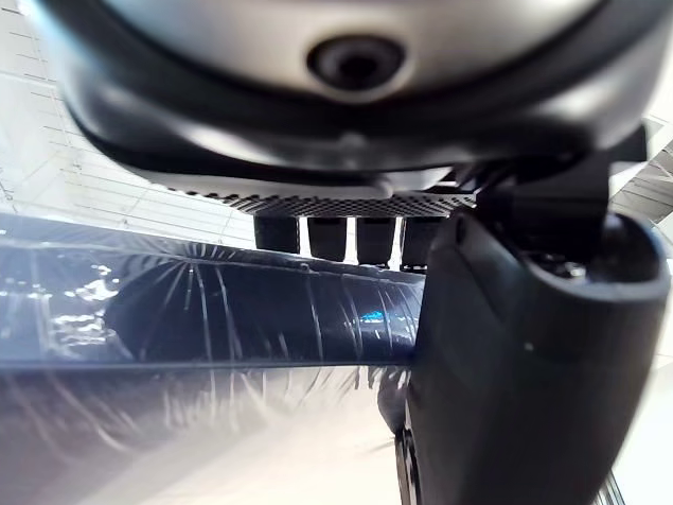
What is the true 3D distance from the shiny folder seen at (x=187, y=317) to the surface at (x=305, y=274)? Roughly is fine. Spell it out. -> thirty-two millimetres
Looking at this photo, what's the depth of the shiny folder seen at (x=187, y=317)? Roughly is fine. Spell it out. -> sixty-eight millimetres
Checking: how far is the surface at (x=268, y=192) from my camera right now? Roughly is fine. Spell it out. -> sixty-three millimetres
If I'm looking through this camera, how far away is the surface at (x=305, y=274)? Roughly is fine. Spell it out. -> eighty-nine millimetres
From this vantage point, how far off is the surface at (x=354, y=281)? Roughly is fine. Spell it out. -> ninety-two millimetres
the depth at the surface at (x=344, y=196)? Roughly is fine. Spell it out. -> sixty-two millimetres
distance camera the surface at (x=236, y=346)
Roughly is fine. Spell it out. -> sixty-seven millimetres
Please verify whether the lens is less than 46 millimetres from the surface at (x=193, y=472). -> no
